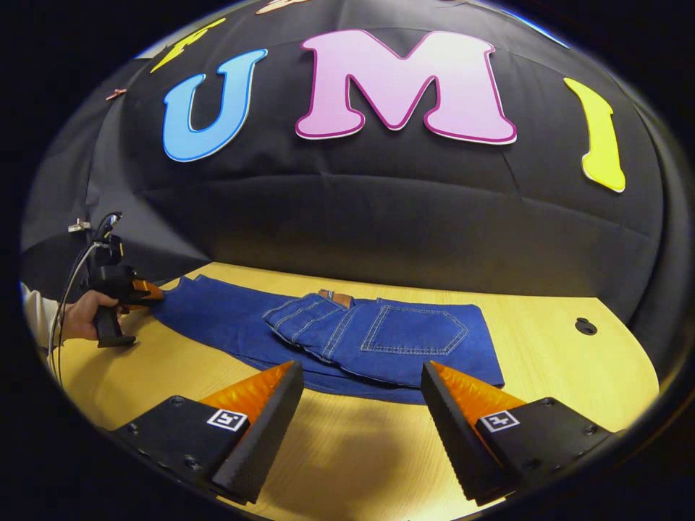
what is distance of pixel (360, 284) to the camera
Estimated at 478 mm.
Which is farther out, pixel (297, 428) or pixel (257, 164)?
Pixel (257, 164) sits farther back.
distance from camera to pixel (289, 231)?
Somewhere near 470 mm.
what depth is pixel (421, 425) at
Looks like 164 mm.
